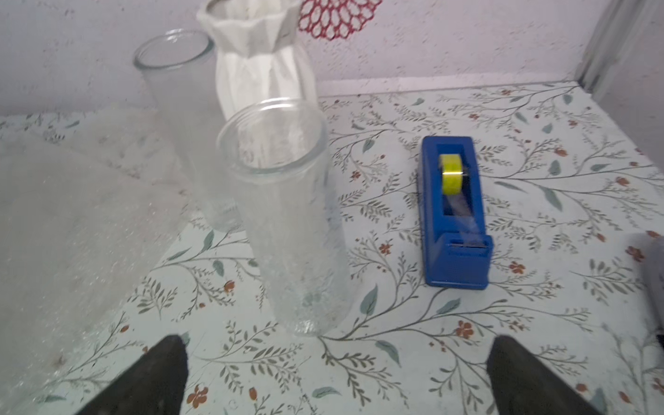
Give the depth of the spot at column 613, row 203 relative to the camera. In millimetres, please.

370 mm.

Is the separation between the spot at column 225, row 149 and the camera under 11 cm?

Nope.

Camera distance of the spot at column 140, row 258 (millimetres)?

381 mm.

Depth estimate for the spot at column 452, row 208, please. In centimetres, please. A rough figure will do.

31 cm.

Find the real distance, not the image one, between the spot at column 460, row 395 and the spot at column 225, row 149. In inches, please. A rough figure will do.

10 in.

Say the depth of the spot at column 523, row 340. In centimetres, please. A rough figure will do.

29 cm.

